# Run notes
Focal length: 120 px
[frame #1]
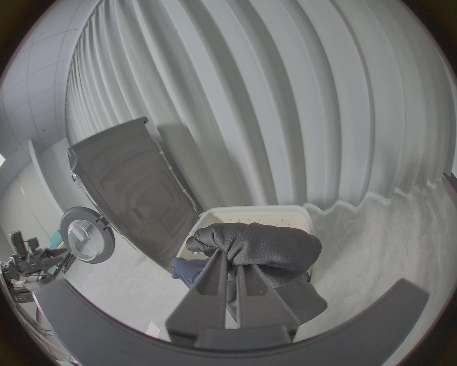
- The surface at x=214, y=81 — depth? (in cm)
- 44.6 cm
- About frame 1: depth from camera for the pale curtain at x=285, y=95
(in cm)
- 41.6 cm
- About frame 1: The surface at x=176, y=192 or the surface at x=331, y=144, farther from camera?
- the surface at x=176, y=192
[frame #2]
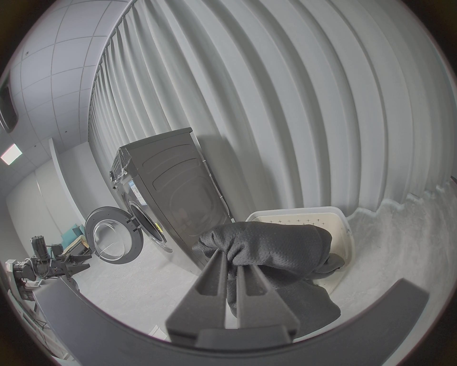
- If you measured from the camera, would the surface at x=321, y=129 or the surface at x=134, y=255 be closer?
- the surface at x=321, y=129
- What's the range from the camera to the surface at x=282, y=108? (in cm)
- 56.5 cm
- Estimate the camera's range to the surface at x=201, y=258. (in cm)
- 56.4 cm
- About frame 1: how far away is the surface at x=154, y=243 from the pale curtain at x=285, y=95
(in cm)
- 86.5 cm
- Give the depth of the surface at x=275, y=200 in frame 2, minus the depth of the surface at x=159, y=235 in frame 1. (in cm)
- 32.0 cm
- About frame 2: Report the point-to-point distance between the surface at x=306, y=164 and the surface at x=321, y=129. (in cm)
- 20.3 cm
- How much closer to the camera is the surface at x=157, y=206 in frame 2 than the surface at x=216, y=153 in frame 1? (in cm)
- 23.6 cm
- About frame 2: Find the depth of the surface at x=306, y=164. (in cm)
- 61.1 cm
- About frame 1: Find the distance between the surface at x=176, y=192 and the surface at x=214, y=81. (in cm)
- 58.6 cm
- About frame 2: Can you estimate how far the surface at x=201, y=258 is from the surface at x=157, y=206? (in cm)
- 34.5 cm
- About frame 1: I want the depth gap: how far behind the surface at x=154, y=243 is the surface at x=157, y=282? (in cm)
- 11.7 cm
